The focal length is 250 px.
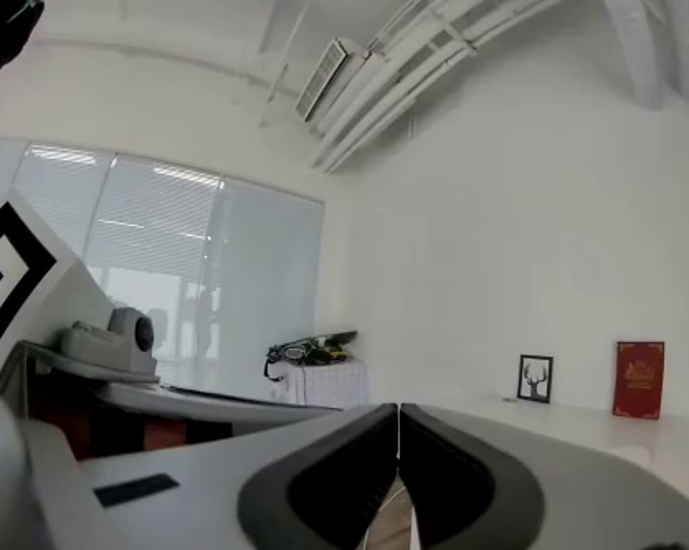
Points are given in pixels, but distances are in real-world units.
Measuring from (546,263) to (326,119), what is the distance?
214.5 cm

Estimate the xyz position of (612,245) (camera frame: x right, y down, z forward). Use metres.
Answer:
(0.989, -0.130, 0.608)

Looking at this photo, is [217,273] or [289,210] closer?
[217,273]

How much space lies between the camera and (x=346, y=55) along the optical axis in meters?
1.47

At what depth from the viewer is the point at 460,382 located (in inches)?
46.32

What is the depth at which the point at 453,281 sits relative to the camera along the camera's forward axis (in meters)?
1.33

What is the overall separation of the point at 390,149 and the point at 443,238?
50.06 inches

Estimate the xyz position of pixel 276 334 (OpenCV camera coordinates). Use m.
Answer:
(-0.645, 0.549, 2.349)

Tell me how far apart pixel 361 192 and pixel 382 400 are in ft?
6.67

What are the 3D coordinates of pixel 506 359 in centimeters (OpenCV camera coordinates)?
(73.6, 39.6, 96.1)

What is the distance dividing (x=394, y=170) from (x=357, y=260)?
897 millimetres

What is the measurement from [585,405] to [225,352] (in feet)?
8.21

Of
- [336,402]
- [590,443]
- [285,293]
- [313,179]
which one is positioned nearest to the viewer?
[590,443]

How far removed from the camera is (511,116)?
108.8 centimetres

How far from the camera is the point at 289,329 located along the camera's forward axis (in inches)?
94.67

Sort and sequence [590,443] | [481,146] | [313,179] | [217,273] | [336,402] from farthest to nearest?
[313,179], [217,273], [336,402], [481,146], [590,443]

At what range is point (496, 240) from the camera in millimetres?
1113

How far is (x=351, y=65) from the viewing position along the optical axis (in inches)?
61.70

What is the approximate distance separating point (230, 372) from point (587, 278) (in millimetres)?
2583

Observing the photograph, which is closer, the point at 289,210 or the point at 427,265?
the point at 427,265

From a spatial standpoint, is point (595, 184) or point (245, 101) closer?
point (595, 184)

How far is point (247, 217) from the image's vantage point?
240.8 cm

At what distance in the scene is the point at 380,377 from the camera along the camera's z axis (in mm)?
1840
